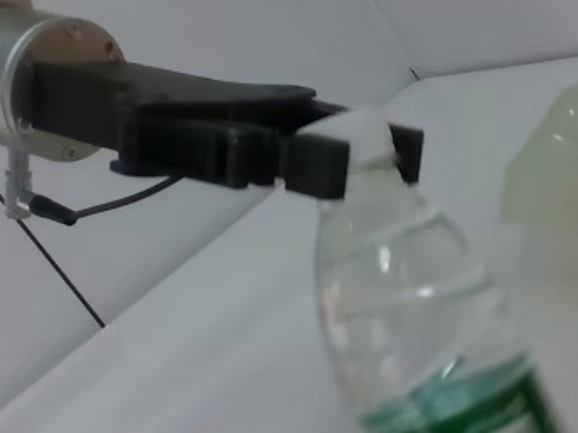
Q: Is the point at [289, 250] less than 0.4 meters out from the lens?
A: nope
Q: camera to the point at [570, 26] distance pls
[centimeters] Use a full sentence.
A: The point at [570, 26] is at a depth of 80.8 centimeters.
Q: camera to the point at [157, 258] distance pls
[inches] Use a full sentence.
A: From the viewpoint of this photo, the point at [157, 258] is 38.4 inches away.
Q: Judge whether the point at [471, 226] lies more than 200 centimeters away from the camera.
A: nope
